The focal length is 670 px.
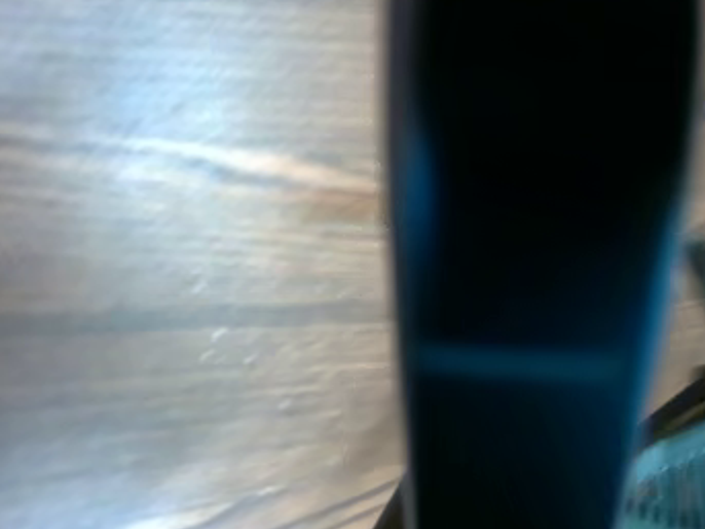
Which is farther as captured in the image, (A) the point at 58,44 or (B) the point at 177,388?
(B) the point at 177,388

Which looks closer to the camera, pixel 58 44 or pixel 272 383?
pixel 58 44

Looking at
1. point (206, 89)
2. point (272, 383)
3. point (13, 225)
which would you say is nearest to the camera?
point (13, 225)

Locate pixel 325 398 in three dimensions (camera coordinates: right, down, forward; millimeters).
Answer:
(-12, 67, 344)

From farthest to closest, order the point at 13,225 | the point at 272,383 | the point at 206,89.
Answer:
the point at 272,383, the point at 206,89, the point at 13,225

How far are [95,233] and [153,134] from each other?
0.047 m

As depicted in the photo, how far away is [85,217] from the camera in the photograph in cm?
29.2

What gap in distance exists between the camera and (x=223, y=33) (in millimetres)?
310

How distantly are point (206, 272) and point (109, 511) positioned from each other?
0.349ft

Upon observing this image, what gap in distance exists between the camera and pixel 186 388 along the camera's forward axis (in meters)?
0.314

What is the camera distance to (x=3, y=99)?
0.277 meters

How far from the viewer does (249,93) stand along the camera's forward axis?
0.317 m

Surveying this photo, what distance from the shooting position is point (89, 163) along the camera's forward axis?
29.1 centimetres

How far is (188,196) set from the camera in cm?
30.9

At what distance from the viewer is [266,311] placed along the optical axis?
32.8 cm

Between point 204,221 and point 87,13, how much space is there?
9.5 cm

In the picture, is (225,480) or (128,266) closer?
(128,266)

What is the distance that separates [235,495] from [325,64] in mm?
208

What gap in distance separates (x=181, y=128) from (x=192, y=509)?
169mm

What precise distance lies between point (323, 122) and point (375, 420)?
0.511 feet

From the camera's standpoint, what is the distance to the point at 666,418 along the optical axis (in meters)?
0.238

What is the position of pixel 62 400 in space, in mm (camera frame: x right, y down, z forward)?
(-113, 54, 293)

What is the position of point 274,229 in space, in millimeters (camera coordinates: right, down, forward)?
(-35, -17, 327)
